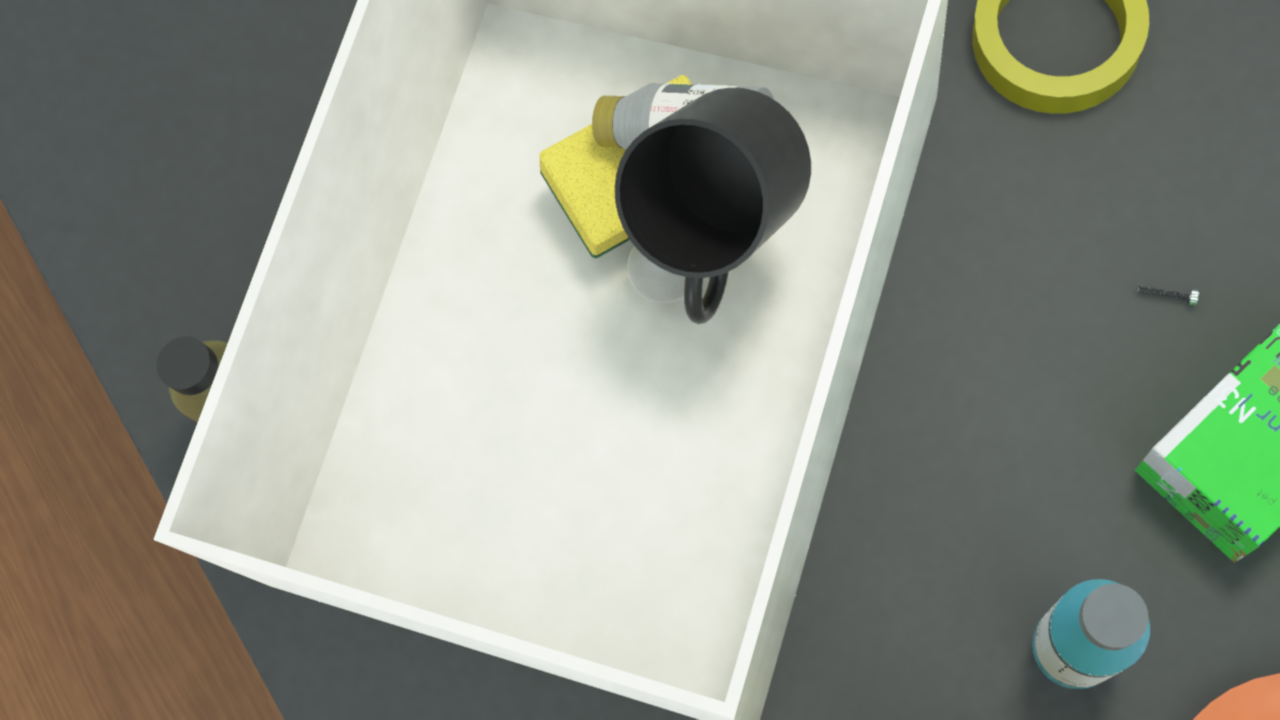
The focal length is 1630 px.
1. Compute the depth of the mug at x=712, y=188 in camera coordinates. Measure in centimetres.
approximately 90.0 centimetres
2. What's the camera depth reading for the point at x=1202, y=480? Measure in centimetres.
approximately 85.9 centimetres
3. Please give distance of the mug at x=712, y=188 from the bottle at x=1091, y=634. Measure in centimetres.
approximately 31.3 centimetres
